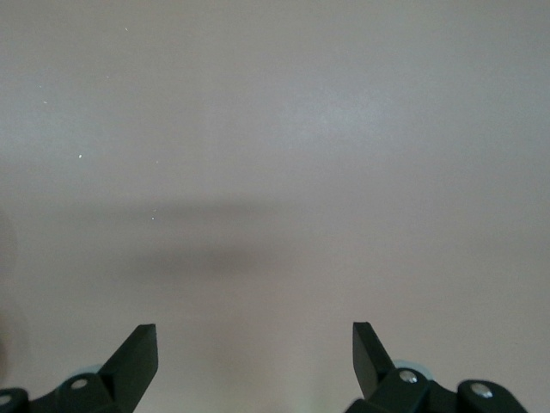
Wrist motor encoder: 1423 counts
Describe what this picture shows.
Two gripper fingers reach in from the bottom edge over a plain, slightly shiny surface with faint dark smudges or shadows and a few tiny pale specks.
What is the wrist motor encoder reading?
1423 counts
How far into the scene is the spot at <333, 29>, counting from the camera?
51.7 centimeters from the camera.
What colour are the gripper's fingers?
Black
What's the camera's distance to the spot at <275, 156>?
About 55.2 centimeters.
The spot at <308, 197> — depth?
About 56.2 centimeters.
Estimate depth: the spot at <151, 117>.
Maybe 54.5 centimeters.
